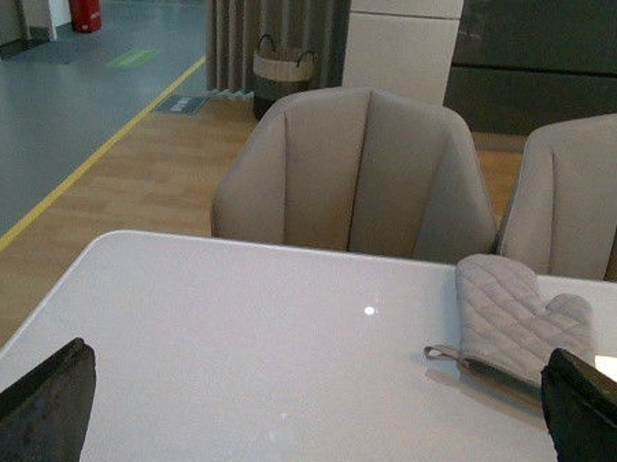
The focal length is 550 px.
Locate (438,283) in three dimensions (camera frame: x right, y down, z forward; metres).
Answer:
(0.178, 0.073, 0.772)

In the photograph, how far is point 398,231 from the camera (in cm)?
90.4

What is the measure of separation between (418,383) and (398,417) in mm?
57

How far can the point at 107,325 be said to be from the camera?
2.074 feet

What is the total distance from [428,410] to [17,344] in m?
0.451

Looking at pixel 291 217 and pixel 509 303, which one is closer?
pixel 509 303

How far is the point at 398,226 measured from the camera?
902 millimetres

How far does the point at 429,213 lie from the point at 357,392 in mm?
395

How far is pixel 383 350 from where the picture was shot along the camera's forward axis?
62.5 cm

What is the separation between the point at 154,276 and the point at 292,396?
28.8 centimetres

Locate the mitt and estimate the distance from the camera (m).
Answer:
(510, 322), 0.633 m

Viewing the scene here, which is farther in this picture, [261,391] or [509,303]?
[509,303]

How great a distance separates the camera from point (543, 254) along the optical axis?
2.863 ft

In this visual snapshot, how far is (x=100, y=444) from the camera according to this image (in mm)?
478

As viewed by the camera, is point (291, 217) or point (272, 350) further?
point (291, 217)

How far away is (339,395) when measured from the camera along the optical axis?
55.8cm

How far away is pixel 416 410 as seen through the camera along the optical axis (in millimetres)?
546

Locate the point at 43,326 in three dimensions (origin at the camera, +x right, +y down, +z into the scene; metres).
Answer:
(-0.314, 0.113, 0.620)
